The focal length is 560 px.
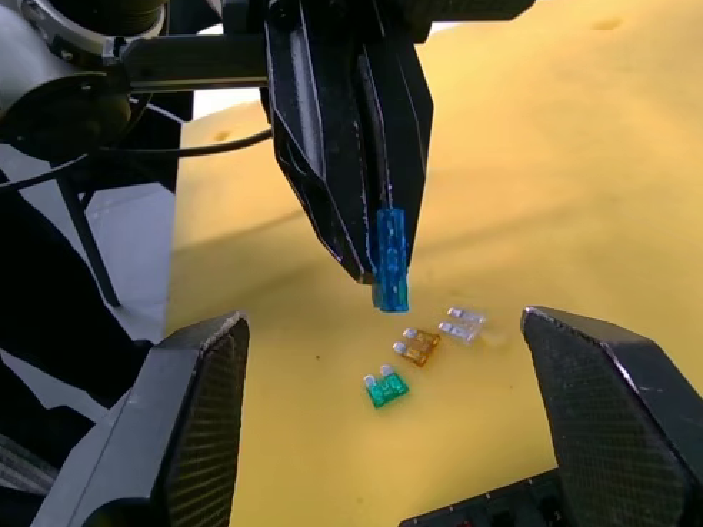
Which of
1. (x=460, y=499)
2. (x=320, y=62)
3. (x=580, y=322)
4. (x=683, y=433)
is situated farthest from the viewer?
(x=460, y=499)

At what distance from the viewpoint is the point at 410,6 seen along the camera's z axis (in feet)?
0.453

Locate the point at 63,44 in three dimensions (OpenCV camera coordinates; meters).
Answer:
(-0.127, -0.096, 0.239)

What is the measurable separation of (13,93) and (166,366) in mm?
230

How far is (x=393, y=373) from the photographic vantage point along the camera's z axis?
26.1 centimetres

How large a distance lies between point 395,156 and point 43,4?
0.652 feet

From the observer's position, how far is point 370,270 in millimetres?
100

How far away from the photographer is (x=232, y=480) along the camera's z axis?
0.278ft

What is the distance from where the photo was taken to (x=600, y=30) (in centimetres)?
40.4

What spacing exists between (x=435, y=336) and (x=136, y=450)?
0.710 feet

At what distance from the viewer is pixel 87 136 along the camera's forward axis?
0.276 metres

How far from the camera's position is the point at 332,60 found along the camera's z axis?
120 millimetres

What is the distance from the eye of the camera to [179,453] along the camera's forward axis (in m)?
0.062

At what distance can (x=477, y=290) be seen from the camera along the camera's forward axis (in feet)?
0.934

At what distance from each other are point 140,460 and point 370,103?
0.084 m

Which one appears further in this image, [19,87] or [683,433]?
[19,87]

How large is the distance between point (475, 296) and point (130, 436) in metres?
0.237

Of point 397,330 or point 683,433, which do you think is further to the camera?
point 397,330

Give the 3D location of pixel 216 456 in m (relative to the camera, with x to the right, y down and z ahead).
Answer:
(-0.019, 0.027, 0.076)

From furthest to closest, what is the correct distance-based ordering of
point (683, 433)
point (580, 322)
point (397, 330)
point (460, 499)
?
1. point (397, 330)
2. point (460, 499)
3. point (580, 322)
4. point (683, 433)

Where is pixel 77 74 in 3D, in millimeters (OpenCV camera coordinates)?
(-125, -86, 249)

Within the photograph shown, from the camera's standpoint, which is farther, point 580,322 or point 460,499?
point 460,499
